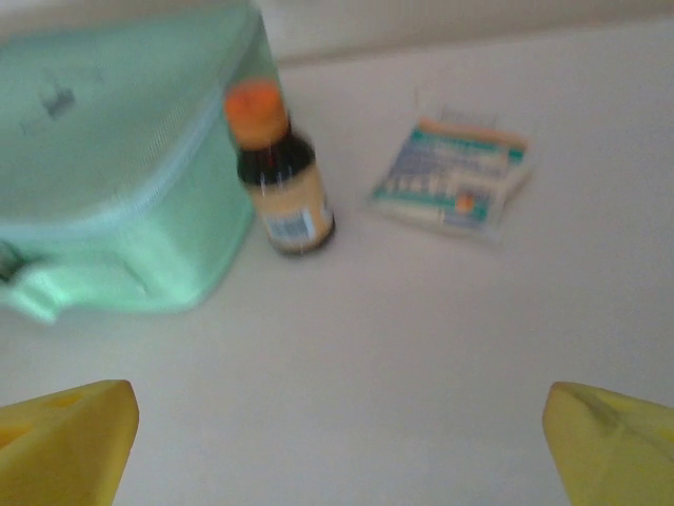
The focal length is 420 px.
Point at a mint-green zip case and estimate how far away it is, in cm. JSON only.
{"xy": [106, 159], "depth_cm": 21.0}
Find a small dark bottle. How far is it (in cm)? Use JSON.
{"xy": [281, 190], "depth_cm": 21.4}
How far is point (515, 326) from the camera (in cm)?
20.6
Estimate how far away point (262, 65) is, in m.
0.29
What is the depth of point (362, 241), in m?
0.26
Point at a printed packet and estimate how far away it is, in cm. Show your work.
Location: (453, 179)
Edge pixels: (395, 160), (513, 191)
Span in the image = √((513 - 395)² + (191 - 160)²) = 122 px
True span ≈ 7.9 cm
Depth = focal length × true span / span in the image = 420 × 7.9 / 122 = 27.2 cm
